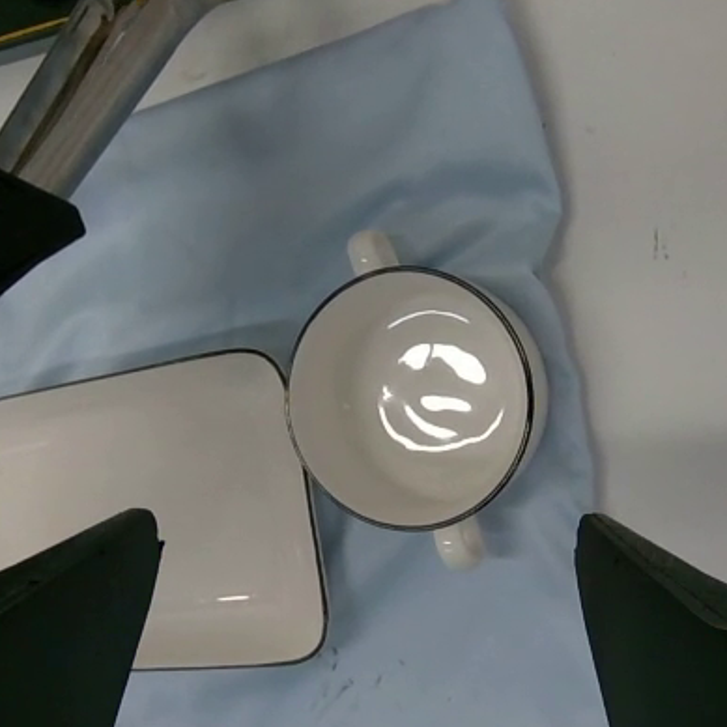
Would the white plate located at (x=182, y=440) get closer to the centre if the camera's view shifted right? No.
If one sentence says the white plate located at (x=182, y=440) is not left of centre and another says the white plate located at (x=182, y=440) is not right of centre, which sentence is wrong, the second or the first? The first.
